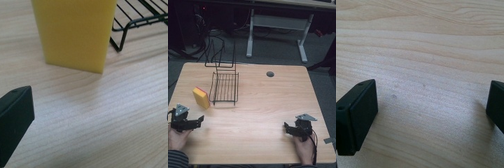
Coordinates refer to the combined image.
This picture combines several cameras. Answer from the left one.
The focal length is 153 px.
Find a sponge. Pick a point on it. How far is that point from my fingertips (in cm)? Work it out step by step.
Where the fingertips would meet: at (99, 94), depth: about 11.4 cm
Sponge: at (75, 31), depth: about 13.5 cm
Ahead = object depth - fingertip depth = 13.5 - 11.4 = 2.1 cm
Right of the fingertips: about -1.9 cm
Down from the fingertips: about -5.4 cm
Total distance = sqrt(ahead^2 + right^2 + down^2) = sqrt(2.1^2 + (-1.9)^2 + (-5.4)^2) = 6.1 cm
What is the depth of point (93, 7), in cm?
11.4
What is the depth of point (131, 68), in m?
0.185
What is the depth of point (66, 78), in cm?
17.1
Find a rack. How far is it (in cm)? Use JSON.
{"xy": [162, 17], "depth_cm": 17.1}
